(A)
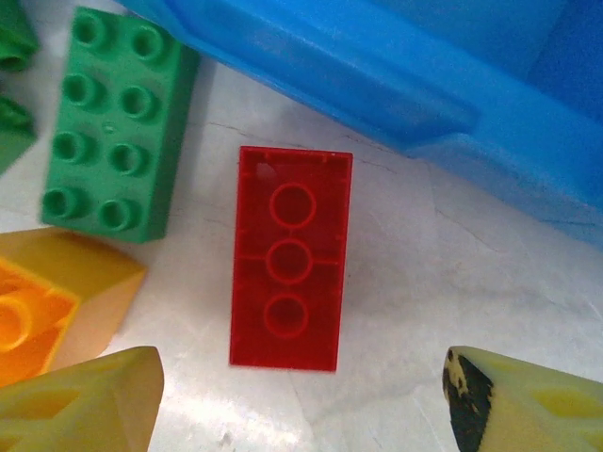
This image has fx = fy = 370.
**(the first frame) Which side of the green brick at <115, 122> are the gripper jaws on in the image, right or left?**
right

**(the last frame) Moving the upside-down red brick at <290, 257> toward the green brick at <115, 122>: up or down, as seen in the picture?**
up

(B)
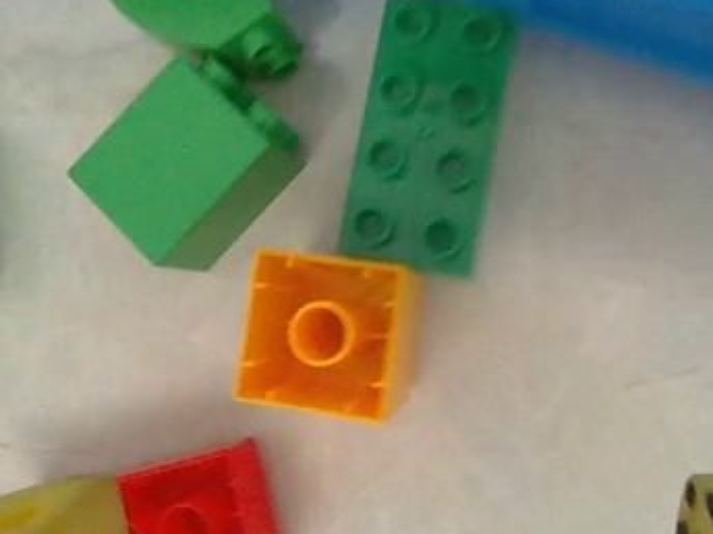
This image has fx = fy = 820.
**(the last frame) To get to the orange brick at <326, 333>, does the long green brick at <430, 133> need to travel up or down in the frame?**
down

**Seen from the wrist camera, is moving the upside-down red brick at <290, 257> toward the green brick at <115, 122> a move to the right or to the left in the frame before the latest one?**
left

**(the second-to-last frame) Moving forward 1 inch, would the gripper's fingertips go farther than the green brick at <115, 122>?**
no

